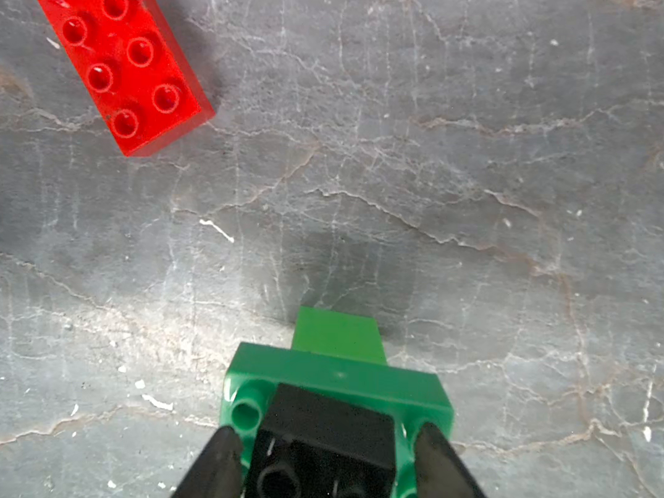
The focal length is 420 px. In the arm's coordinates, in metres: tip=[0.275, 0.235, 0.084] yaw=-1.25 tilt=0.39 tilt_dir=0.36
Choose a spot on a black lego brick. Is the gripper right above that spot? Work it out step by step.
Black lego brick: pixel (324, 467)
Going straight down, the gripper lands at: (329, 444)
Offset right in the image ≈ -0.001 m
Offset up in the image ≈ -0.002 m
Image right, in the arm's axes = (cos(yaw), sin(yaw)) = (cos(-1.25), sin(-1.25)) = (0.315, -0.949)
Image up, in the arm's axes = (-sin(yaw), cos(yaw)) = (0.949, 0.315)
Move = offset right * image right + offset up * image up = -0.001 * (0.315, -0.949) + (-0.002) * (0.949, 0.315) = (-0.002, 0.000) m
Target = tip + move = (0.275, 0.235) + (-0.002, 0.000) = (0.273, 0.235) m
Distance to move = sqrt((-0.002)^2 + 0.000^2) = 0.002 m
Lined up (within 0.02 m)? 0.002 < 0.02, so yes
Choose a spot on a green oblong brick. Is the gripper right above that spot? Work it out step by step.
Green oblong brick: pixel (336, 371)
Going straight down, the gripper lands at: (329, 444)
Offset right in the image ≈ 0.002 m
Offset up in the image ≈ 0.006 m
Image right, in the arm's axes = (cos(yaw), sin(yaw)) = (cos(-1.25), sin(-1.25)) = (0.315, -0.949)
Image up, in the arm's axes = (-sin(yaw), cos(yaw)) = (0.949, 0.315)
Move = offset right * image right + offset up * image up = 0.002 * (0.315, -0.949) + 0.006 * (0.949, 0.315) = (0.006, 0.000) m
Target = tip + move = (0.275, 0.235) + (0.006, 0.000) = (0.281, 0.235) m
Distance to move = sqrt(0.006^2 + 0.000^2) = 0.006 m
Lined up (within 0.02 m)? 0.006 < 0.02, so yes
